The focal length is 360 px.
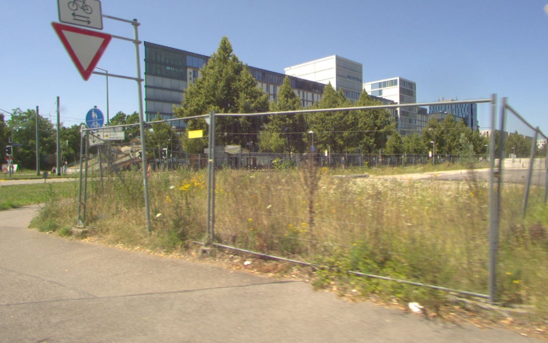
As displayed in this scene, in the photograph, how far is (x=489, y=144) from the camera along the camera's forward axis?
433cm

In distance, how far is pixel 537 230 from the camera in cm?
457

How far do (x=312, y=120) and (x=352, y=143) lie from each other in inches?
268

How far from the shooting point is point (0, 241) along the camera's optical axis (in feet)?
22.1

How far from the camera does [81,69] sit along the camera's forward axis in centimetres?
554

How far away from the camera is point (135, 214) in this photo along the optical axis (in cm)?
703

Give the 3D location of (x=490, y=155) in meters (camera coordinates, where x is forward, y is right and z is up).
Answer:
(4.46, 2.74, 0.19)

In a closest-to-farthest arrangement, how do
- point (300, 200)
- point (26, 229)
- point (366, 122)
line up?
point (300, 200) < point (26, 229) < point (366, 122)

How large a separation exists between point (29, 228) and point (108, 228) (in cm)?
279

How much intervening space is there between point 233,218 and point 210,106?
31.3 metres

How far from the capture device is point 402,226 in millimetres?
6363

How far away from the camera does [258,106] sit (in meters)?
37.2

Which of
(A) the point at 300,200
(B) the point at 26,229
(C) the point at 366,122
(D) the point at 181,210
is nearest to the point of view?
(A) the point at 300,200

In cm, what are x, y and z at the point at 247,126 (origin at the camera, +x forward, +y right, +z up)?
(3751, -276, 451)

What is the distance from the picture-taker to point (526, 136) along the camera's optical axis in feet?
22.7

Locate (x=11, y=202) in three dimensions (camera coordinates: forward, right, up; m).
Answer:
(13.86, -9.86, -1.11)

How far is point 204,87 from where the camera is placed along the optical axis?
120 ft

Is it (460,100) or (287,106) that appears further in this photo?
(287,106)

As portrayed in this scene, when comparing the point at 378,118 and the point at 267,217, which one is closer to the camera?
the point at 267,217

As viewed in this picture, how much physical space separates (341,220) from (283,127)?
4198 centimetres

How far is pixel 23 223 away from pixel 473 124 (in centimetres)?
934

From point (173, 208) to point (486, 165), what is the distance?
4.81 m
